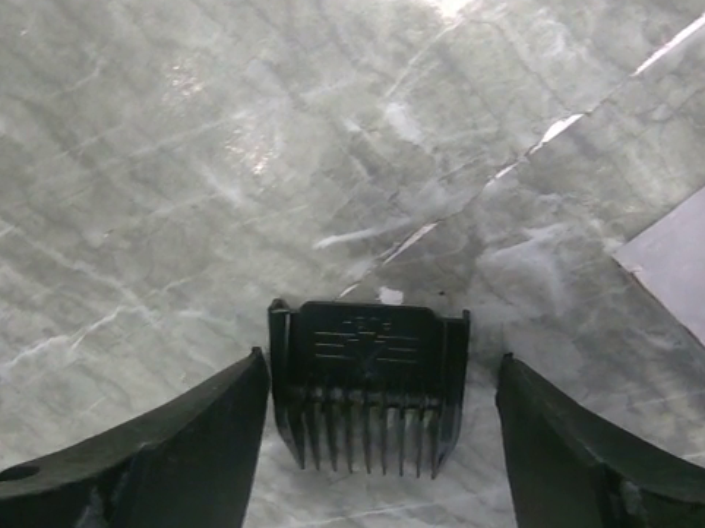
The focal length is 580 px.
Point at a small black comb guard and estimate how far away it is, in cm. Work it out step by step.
Position in the image: (370, 382)
Opposite edges: (270, 381), (463, 394)
Size in pixels = √((463 - 270)² + (394 - 381)²) = 193 px
Real size ≈ 4.9 cm
Depth = focal length · real size / size in pixels = 580 · 4.9 / 193 = 14.7 cm
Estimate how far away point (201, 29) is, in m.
0.127
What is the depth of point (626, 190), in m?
0.133
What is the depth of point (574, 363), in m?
0.149
